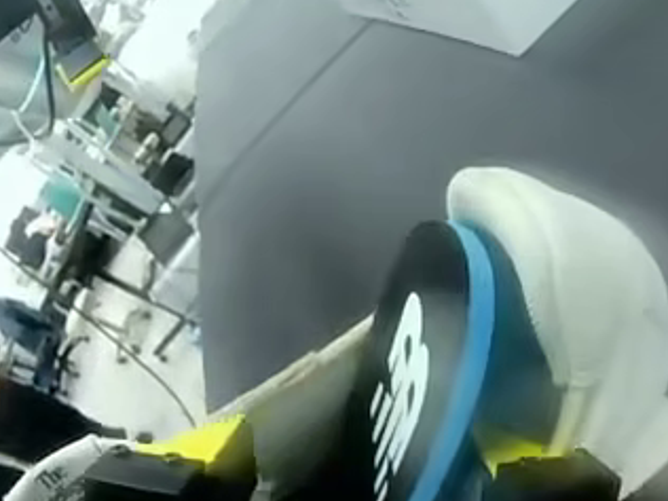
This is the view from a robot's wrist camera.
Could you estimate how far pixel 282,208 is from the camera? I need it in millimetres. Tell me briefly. The picture puts pixel 282,208 at a depth of 406 millimetres.
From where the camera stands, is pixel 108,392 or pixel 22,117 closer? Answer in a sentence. Of pixel 108,392 and pixel 22,117, nearest the camera position is pixel 22,117.
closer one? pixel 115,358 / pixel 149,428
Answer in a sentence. Checking pixel 115,358 against pixel 149,428, the one with less depth is pixel 149,428.
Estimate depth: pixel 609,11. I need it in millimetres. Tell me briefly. From the lens, pixel 609,11 is about 227 millimetres away.
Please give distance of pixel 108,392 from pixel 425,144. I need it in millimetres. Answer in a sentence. The segment joining pixel 108,392 and pixel 425,144 has a length of 3107 millimetres.
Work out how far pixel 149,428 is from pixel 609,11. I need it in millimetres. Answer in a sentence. A straight line from pixel 149,428 to pixel 609,11 would be 2429 millimetres long.
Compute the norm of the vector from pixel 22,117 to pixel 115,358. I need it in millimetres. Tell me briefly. Going straight from pixel 22,117 to pixel 115,358 covers 2969 millimetres.
